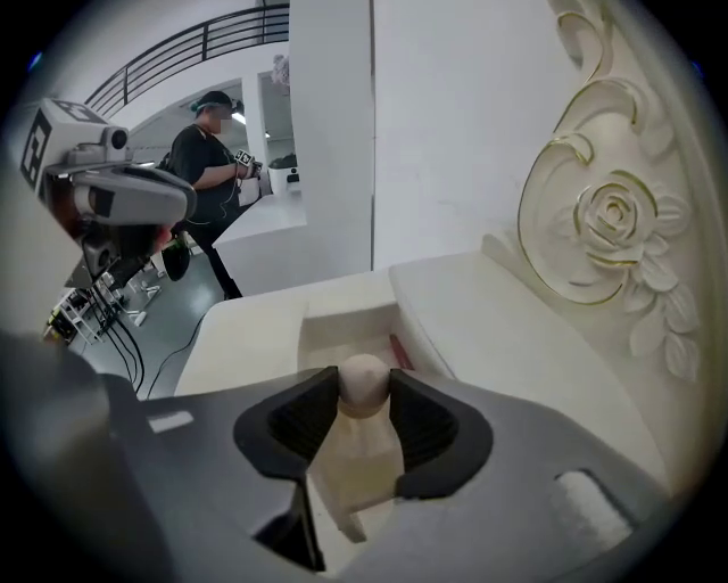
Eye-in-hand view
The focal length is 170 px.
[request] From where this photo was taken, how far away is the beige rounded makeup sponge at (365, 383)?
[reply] ~0.101 m.
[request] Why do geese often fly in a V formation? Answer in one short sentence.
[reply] Flying in a V helps geese save energy by using the lift from the bird ahead.
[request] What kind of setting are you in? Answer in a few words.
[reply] Indoors, in a white-walled room
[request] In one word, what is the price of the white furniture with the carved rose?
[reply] Unknown
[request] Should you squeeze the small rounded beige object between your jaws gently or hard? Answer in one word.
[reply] Gently
